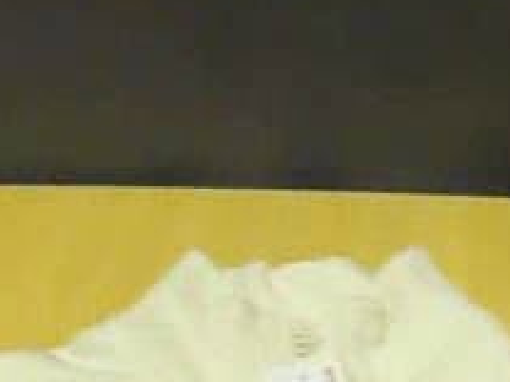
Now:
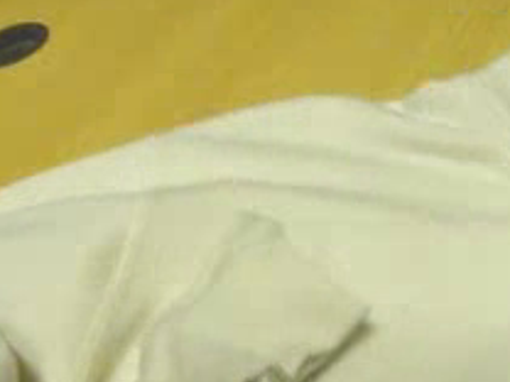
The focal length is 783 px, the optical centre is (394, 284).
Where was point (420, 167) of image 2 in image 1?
out of view
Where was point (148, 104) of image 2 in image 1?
out of view
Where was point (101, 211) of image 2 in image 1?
out of view
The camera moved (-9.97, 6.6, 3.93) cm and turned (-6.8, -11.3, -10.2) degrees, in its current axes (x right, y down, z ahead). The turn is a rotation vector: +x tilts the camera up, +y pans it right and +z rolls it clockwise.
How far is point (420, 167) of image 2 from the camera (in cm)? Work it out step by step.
Same point in image 1: out of view, so can't triangulate
Depth ≈ 36.1 cm
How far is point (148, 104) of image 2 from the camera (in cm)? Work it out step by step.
Same point in image 1: out of view, so can't triangulate
Depth ≈ 42.1 cm
